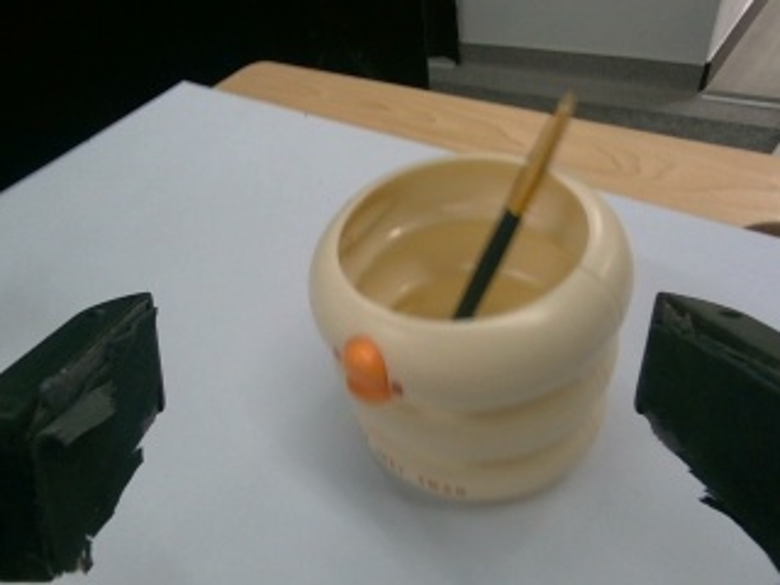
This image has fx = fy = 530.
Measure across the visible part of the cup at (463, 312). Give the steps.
Actual size ≈ 12.4 cm
Endpoints: (424, 487), (498, 157)
Size in pixels = √((498 − 424)² + (487 − 157)²) = 338 px
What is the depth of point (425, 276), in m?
0.23
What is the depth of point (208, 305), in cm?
31.9
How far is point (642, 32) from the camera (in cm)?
141.7
